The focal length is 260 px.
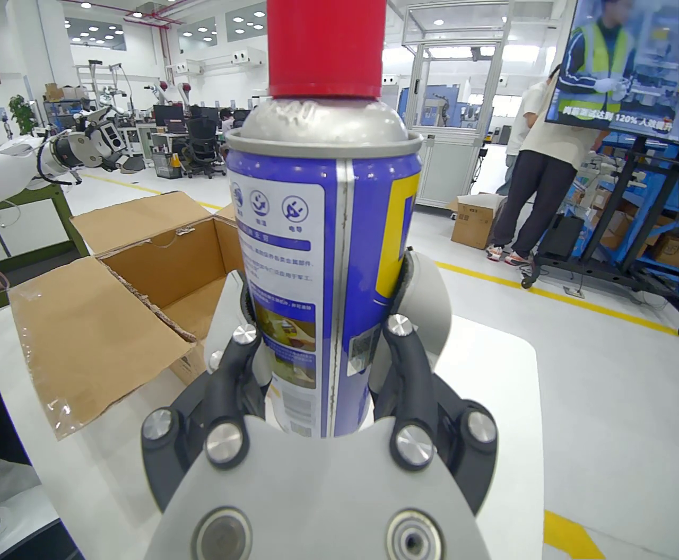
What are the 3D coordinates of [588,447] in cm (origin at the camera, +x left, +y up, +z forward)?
(-98.4, -67.4, 84.5)

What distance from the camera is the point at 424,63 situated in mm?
2858

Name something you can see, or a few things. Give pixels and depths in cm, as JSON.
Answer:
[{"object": "spray can", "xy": [329, 212], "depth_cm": 6.7}]

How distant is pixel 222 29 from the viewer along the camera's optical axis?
4.887m

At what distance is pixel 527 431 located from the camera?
1.100 ft

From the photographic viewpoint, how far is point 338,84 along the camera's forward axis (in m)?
0.063

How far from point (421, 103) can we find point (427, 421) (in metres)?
3.460

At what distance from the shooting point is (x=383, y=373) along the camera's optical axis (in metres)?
0.089

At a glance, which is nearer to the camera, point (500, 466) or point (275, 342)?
point (275, 342)

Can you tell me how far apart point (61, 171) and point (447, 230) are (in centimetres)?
273.7

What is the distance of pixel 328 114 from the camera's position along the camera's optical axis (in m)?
0.063

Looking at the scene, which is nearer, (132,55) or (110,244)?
(110,244)

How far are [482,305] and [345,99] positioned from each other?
1.762 meters

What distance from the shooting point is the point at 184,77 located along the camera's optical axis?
5330 mm

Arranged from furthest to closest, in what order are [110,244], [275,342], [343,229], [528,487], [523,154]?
[523,154]
[110,244]
[528,487]
[275,342]
[343,229]

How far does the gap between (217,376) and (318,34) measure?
0.095 m

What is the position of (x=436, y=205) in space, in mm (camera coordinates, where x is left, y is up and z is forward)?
(-1191, 740, 2816)

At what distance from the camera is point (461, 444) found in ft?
0.209
